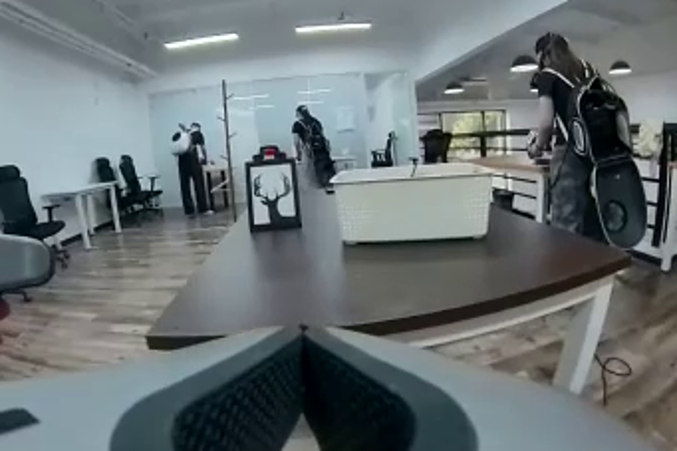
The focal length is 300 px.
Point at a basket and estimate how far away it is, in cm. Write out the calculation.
Pixel: (413, 205)
Endpoints: (336, 206), (491, 199)
Apparent size = √((491 − 336)² + (206 − 199)²) = 155 px
Real size ≈ 33.2 cm
Distance from the camera = focal length × real size / apparent size = 300 × 33.2 / 155 = 64.3 cm
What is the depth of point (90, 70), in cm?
408.6
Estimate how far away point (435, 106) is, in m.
5.071
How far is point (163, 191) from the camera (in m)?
5.454
